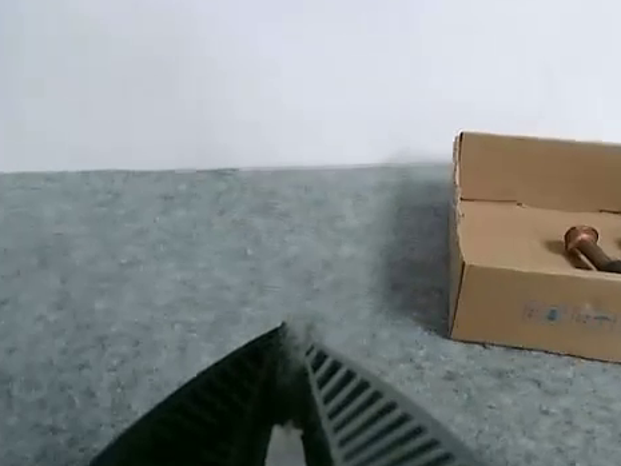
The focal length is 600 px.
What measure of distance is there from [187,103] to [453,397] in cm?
28.5

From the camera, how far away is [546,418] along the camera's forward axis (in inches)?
10.47

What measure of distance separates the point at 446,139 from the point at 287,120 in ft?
0.411

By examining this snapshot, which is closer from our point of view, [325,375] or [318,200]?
[325,375]

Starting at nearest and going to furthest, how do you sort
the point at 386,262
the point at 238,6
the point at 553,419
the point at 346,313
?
the point at 553,419, the point at 346,313, the point at 386,262, the point at 238,6

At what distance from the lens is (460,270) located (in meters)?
0.284

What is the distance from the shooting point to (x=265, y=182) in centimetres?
44.9

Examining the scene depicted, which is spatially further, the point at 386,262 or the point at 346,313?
the point at 386,262

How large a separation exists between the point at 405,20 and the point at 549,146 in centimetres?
13.2

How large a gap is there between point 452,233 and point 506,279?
0.078 metres

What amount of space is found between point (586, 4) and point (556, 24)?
2.4 cm

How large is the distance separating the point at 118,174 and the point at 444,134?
0.251 m

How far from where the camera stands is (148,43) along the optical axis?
0.420 metres

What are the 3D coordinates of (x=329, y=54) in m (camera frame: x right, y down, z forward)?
(0.013, -0.127, 0.432)

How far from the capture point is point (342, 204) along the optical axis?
0.422m

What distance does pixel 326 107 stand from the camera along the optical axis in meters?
0.452

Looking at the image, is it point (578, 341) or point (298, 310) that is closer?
point (578, 341)

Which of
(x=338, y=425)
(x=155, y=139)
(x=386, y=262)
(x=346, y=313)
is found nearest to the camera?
(x=338, y=425)

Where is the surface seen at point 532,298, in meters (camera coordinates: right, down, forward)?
(0.105, 0.031, 0.283)

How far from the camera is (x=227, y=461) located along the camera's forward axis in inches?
3.45

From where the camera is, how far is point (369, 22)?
1.386 ft

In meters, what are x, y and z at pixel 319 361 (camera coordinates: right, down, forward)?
(0.002, 0.025, 0.117)

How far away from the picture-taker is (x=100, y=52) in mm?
421
